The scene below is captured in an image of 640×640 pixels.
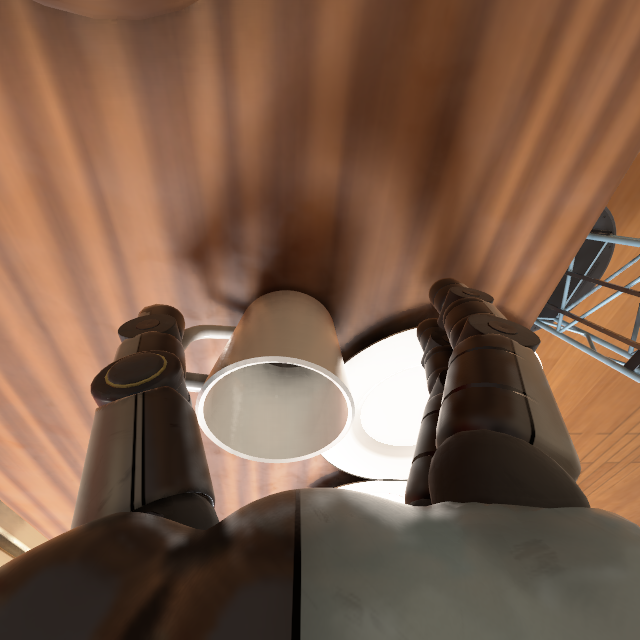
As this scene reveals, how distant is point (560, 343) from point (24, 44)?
2091mm

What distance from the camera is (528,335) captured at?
0.270 feet

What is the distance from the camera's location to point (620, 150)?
0.518ft

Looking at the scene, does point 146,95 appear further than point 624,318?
No

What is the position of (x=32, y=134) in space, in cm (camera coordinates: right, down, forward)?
(-17.3, -11.2, 13.7)

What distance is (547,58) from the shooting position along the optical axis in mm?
133

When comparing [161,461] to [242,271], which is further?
[242,271]

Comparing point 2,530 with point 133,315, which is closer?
point 133,315

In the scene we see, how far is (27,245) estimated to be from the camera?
16.6 cm

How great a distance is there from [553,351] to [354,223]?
1.925m

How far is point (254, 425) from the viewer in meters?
0.165

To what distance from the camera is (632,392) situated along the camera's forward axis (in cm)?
166.1

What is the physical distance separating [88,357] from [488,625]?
30.6cm

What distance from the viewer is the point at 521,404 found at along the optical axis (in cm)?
5.1

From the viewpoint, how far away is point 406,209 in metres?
0.169

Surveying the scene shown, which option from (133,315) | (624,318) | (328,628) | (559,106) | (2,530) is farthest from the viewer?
(624,318)

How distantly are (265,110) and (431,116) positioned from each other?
10.4 cm

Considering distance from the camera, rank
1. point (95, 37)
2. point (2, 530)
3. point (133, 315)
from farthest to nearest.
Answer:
1. point (2, 530)
2. point (133, 315)
3. point (95, 37)

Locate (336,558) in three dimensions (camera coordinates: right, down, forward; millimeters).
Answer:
(2, 24, 23)

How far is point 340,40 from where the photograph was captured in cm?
12.5

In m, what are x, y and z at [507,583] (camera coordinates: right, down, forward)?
(0.021, 0.029, 0.025)

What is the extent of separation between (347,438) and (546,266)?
262 mm

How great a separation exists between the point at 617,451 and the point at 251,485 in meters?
3.409
